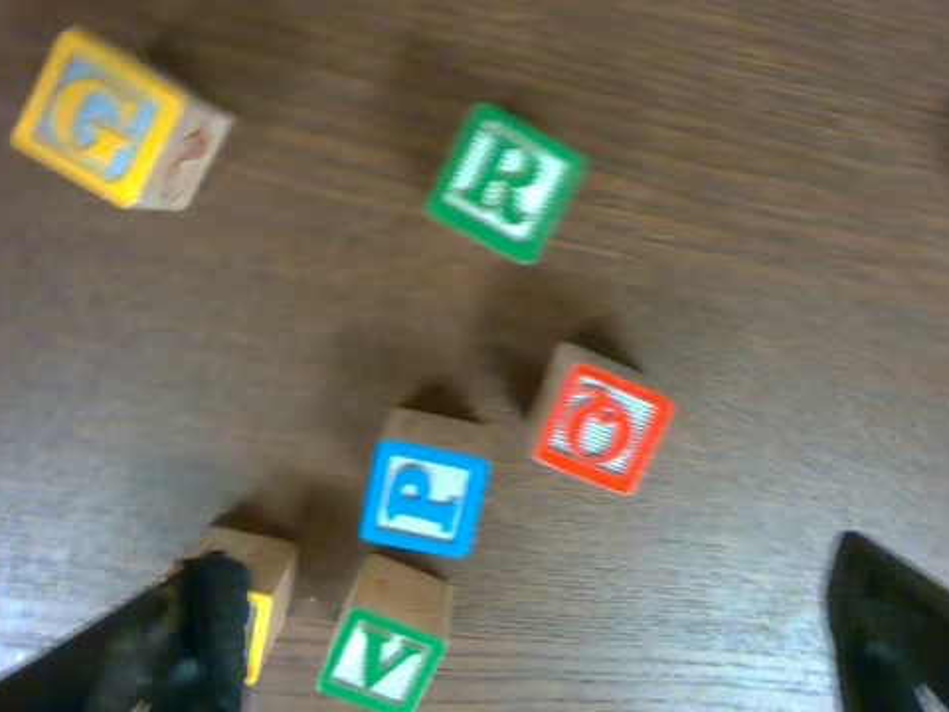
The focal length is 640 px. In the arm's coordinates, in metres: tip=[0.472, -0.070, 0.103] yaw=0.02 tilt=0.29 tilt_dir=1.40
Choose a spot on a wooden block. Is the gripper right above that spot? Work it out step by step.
Wooden block: at (602, 416)
Spot straight below the gripper: (494, 404)
Error right in the picture: about 0.028 m
Error up in the picture: about 0.004 m
Picture right, in the arm's axes = (cos(yaw), sin(yaw)) = (cos(0.02), sin(0.02)) = (1.000, 0.020)
Picture up, in the arm's axes = (-sin(yaw), cos(yaw)) = (-0.020, 1.000)
Move = error right * picture right + error up * picture up = 0.028 * (1.000, 0.020) + 0.004 * (-0.020, 1.000) = (0.028, 0.005) m
New position = tip + move = (0.472, -0.070) + (0.028, 0.005) = (0.500, -0.065) m
Length of the move = sqrt(0.028^2 + 0.005^2) = 0.028 m
Lined up (within 0.02 m)? 0.028 >= 0.02, so no
